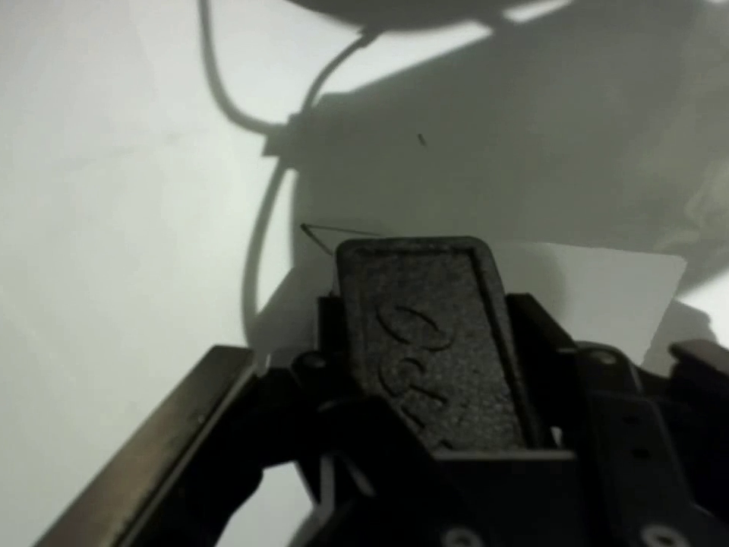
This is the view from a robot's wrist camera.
Input: How far back from the lens is pixel (158, 501), in cm? Just the number.
Output: 8.1
Input: Which is closer to the camera if you compare pixel (448, 342) and pixel (80, 175)?
Output: pixel (448, 342)
Input: Check whether pixel (471, 472) lies at a greater depth than pixel (414, 254). True or false?
Output: False.
Input: depth from camera for pixel (626, 364)
[cm] Just the number.
Output: 12.7
Input: How far does pixel (410, 262) lie from the point of view of this shot, in cm? Just the number.
Output: 17.0
